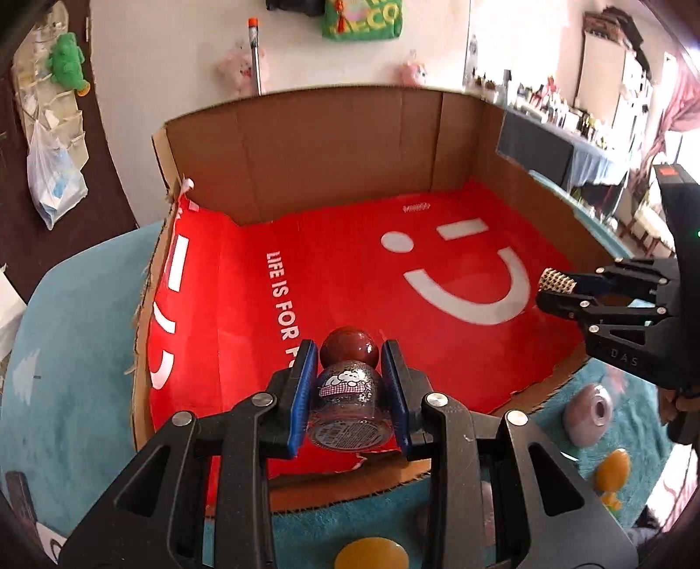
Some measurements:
Depth to the spot at x=412, y=273, please. about 9.0 inches
Depth to the spot at x=407, y=327, please. about 7.6 inches
Depth to the spot at x=390, y=94, please. about 8.6 inches
Depth to the spot at x=321, y=160, please. about 10.0 inches
Depth to the spot at x=323, y=248, please. about 9.9 inches
Depth to the spot at x=496, y=142, please. about 10.3 inches
